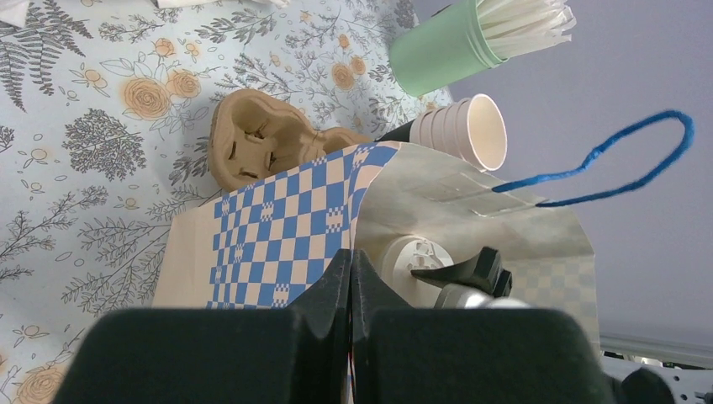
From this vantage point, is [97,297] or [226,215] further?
[97,297]

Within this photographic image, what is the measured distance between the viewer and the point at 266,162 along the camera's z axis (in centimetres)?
39.9

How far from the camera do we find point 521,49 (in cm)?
51.1

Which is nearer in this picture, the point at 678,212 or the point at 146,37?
the point at 146,37

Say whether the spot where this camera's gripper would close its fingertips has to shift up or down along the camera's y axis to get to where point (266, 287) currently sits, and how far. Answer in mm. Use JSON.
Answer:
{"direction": "down", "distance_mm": 24}

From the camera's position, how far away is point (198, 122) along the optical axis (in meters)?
0.37

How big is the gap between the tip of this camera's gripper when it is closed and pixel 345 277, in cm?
4.0

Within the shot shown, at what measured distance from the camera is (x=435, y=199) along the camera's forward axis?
281 mm

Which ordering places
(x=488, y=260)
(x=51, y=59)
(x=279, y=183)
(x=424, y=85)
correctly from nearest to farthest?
(x=279, y=183), (x=488, y=260), (x=51, y=59), (x=424, y=85)

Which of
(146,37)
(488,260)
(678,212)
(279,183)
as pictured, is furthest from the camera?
(678,212)

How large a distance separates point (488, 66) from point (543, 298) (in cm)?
34.1

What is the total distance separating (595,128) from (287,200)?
663 millimetres

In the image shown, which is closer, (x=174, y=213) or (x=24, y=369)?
(x=24, y=369)

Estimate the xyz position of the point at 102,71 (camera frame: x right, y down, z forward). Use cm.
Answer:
(-22.8, -11.9, 31.9)

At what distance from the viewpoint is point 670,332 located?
75.5 cm

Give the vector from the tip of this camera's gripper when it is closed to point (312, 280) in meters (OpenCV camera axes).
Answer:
(-0.018, 0.015, 0.013)

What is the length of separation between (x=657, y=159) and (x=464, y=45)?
16.08 inches

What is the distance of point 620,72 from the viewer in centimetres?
58.3

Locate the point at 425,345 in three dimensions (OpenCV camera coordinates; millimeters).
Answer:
(6, 12, 32)

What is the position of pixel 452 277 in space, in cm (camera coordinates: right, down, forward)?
(7.2, 5.4, 27.5)

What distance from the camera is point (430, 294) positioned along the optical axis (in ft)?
1.10

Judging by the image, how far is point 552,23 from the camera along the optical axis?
487mm

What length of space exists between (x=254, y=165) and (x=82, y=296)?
7.47 inches

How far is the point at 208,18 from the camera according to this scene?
0.39 m

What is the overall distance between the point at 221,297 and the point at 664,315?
2.984ft

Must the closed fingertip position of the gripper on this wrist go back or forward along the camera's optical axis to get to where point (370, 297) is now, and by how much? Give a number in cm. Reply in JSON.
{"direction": "back", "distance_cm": 5.8}

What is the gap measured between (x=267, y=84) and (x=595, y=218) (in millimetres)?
683
